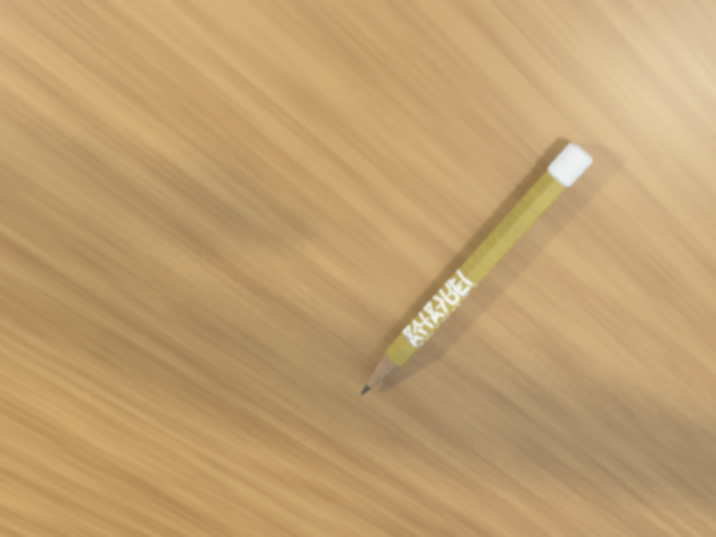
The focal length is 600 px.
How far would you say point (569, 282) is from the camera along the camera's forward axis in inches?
9.17

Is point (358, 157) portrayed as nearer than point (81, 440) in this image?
Yes

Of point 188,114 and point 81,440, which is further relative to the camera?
point 81,440

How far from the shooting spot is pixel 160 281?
0.237 metres

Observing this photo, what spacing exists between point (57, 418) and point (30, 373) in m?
0.024

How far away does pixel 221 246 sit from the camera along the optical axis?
9.06 inches

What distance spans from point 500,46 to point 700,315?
0.452 ft

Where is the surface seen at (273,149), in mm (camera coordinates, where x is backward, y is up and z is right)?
(-213, 41, -29)

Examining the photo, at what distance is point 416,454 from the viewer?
27.5 cm

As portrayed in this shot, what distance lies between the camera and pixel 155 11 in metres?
0.194

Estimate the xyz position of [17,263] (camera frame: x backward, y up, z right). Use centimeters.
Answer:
(-23.6, 0.2, -12.8)

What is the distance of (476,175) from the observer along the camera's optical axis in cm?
21.4

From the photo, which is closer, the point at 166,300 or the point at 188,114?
the point at 188,114

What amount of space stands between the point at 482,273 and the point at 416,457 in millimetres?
102

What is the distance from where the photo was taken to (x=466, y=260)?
23.0cm

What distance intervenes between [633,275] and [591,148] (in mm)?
56

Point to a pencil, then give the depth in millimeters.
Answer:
(484, 258), 219 millimeters

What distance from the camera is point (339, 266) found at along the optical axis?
0.232m
